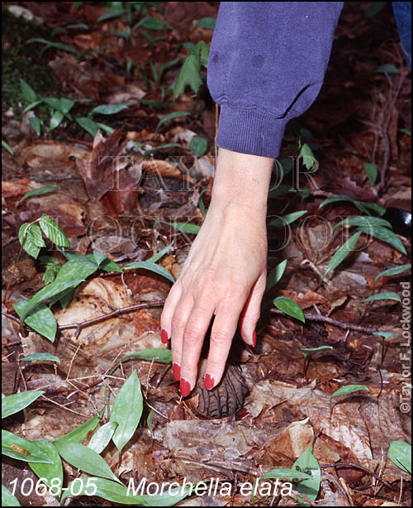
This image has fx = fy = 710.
How wide is the green leaf at pixel (126, 410), so I know how far to open the claw in centimetres? A rough figure will do. Leave out the unit.
2
Camera distance of the twig at pixel (330, 322) in centimetres? A rough figure will do. Leave out the unit.
67
distance camera the green leaf at pixel (126, 410)
(in centimetres) A rough figure will do. Leave out the unit.
54
